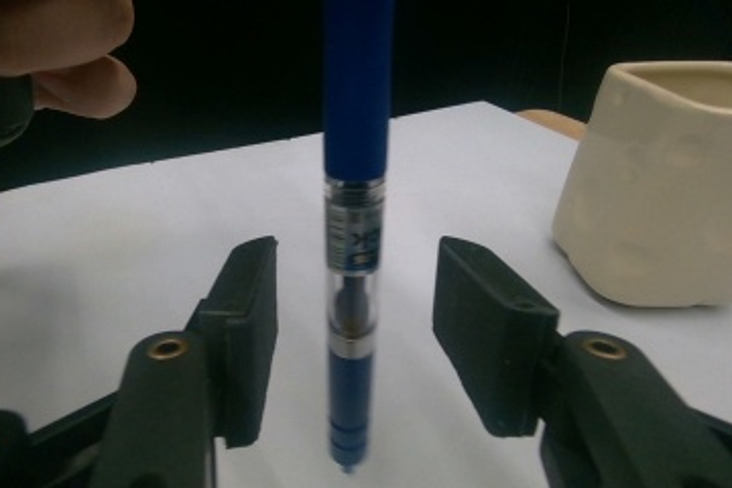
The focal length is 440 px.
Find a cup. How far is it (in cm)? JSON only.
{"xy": [655, 184], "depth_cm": 19.5}
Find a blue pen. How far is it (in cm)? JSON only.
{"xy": [356, 153], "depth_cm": 6.3}
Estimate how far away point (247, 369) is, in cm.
7.2
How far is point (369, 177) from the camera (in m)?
0.065
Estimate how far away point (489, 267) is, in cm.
8.4
